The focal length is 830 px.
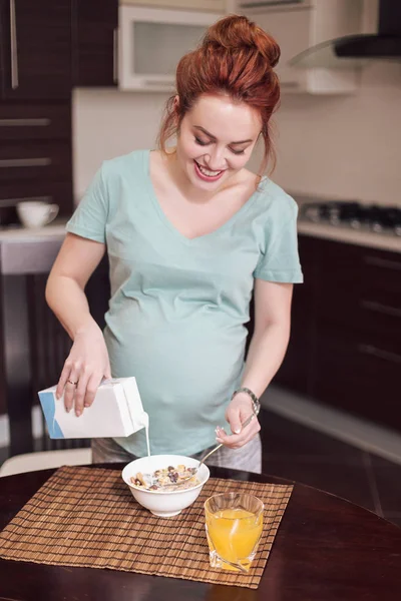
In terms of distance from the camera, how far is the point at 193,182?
154 centimetres

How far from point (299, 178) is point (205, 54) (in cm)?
312

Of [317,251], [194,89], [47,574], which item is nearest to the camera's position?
[47,574]

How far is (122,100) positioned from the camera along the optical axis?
173 inches

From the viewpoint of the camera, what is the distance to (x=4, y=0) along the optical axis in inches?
141

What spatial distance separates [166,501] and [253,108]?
2.31 ft

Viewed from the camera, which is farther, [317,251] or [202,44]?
[317,251]

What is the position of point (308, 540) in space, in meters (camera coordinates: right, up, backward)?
(0.18, -0.39, -1.35)

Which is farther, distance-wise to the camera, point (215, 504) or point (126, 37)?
point (126, 37)

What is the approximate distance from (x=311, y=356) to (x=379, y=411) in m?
0.45

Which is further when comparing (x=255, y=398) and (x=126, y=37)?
(x=126, y=37)

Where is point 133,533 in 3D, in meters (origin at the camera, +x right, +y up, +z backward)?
(-0.11, -0.38, -1.36)

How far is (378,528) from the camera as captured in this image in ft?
4.57

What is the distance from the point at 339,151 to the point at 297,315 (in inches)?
36.8

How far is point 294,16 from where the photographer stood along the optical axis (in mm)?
3920

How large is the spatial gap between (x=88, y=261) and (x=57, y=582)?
27.9 inches

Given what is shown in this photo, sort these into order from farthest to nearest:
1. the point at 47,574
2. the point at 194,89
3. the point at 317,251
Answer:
the point at 317,251 > the point at 194,89 > the point at 47,574

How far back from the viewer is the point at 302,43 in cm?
391

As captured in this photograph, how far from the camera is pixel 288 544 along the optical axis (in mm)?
1342

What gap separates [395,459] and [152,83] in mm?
2112

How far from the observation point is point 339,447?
144 inches

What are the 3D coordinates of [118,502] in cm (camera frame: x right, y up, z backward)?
(-15, -36, -147)

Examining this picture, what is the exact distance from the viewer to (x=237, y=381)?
1.75 metres
